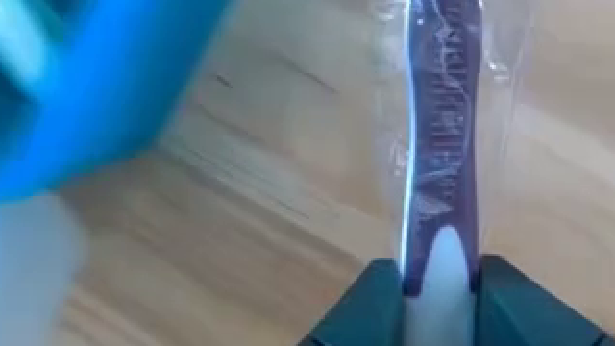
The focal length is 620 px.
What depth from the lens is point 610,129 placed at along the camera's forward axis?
0.16 m

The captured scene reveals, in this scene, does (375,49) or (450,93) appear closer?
(450,93)

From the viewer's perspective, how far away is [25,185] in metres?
0.12

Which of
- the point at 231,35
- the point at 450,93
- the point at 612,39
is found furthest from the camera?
the point at 231,35

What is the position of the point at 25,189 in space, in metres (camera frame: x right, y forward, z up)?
(-0.051, 0.122, -0.003)

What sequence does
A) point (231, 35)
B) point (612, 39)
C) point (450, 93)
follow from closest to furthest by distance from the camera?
point (450, 93), point (612, 39), point (231, 35)

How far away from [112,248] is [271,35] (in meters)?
0.08

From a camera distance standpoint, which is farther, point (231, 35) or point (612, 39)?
point (231, 35)

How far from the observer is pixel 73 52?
0.12 m

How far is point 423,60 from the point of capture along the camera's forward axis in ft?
0.31

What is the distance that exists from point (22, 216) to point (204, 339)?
0.06 m

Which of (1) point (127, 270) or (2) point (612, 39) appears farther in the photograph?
(1) point (127, 270)

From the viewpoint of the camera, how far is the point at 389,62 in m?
0.17

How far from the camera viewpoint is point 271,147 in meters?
0.18

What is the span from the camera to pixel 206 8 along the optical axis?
0.548ft

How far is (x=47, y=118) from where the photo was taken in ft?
0.39

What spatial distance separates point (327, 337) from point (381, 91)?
0.11 meters

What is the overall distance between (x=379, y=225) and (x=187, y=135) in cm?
6.0

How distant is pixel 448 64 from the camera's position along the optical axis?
0.10m

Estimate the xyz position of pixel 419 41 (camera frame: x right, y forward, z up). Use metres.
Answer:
(0.018, 0.096, 0.021)

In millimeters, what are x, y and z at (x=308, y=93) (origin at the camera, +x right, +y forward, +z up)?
(1, 175, 22)

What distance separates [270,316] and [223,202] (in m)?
0.03

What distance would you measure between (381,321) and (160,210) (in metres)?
0.12
